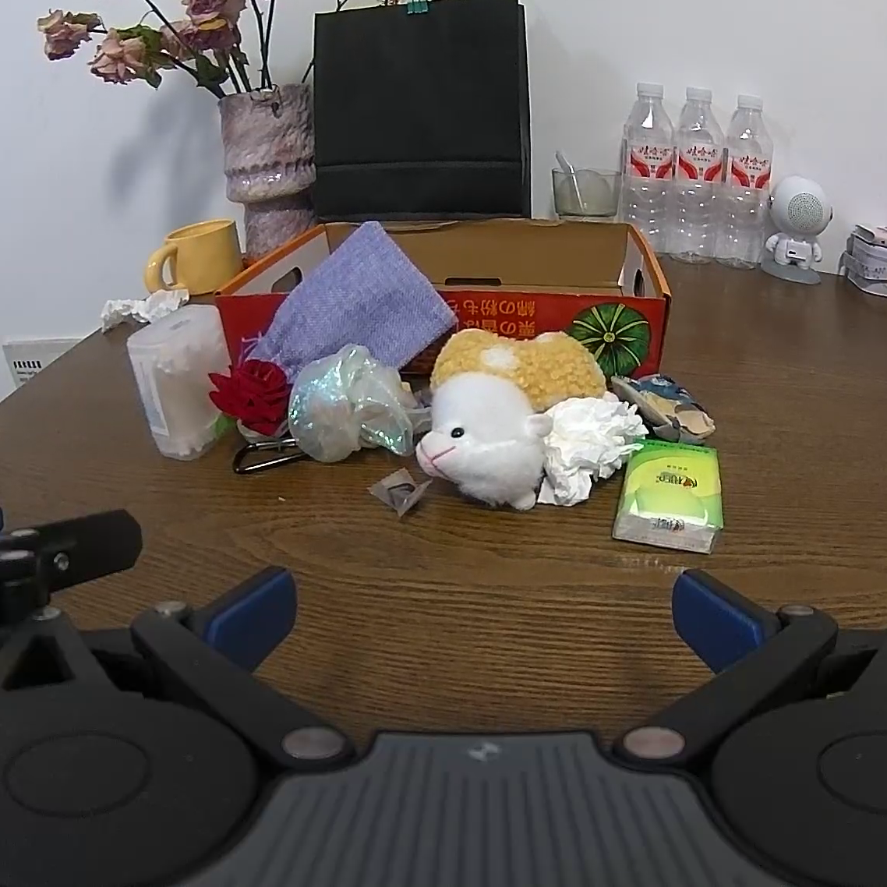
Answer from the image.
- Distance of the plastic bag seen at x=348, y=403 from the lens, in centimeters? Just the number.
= 30.9
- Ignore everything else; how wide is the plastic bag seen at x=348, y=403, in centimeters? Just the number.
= 7.0
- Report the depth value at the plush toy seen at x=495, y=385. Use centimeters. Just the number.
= 31.0
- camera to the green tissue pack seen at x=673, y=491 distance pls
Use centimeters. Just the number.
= 27.7
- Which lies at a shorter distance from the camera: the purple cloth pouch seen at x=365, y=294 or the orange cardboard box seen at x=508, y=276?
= purple cloth pouch
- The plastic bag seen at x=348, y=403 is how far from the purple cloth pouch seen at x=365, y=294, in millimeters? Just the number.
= 99
